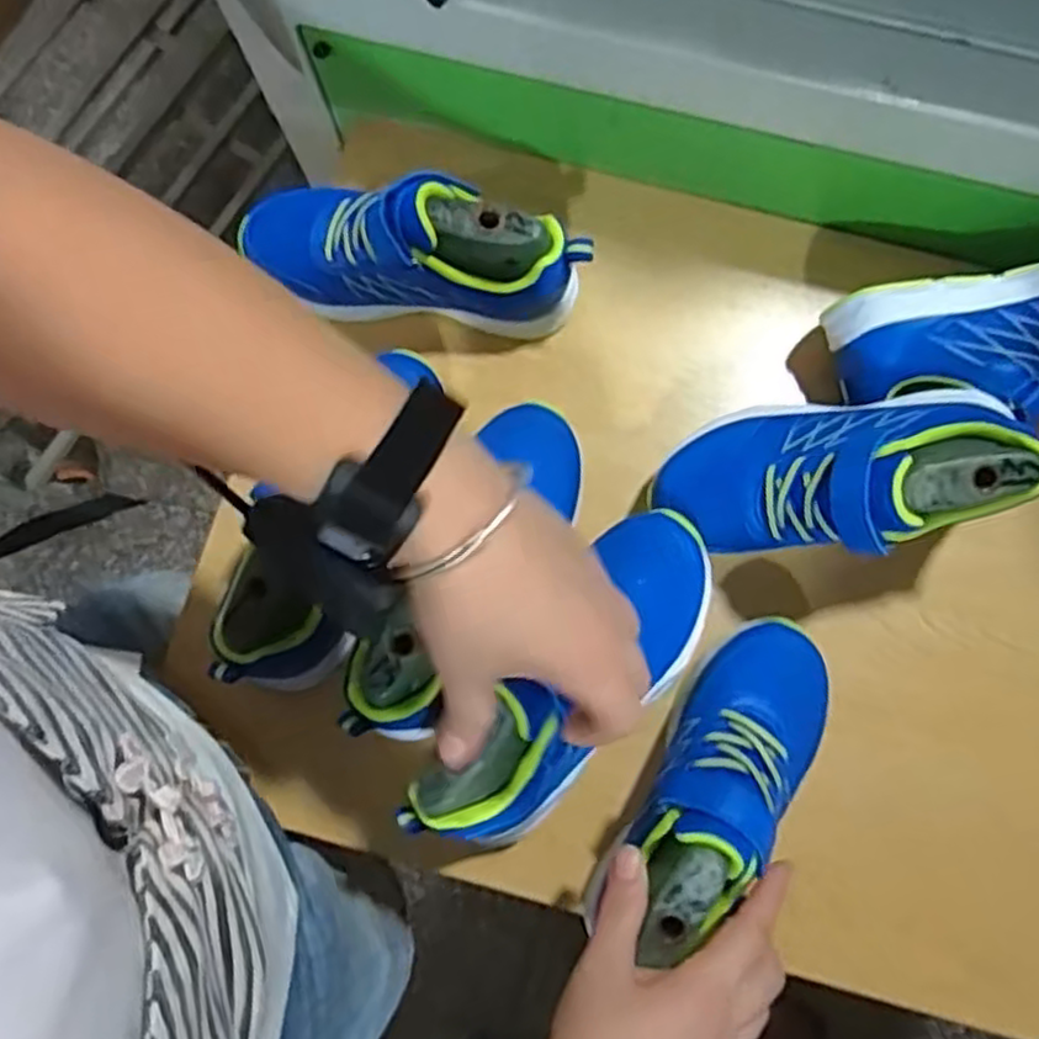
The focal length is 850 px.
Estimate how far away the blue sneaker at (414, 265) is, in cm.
53.1
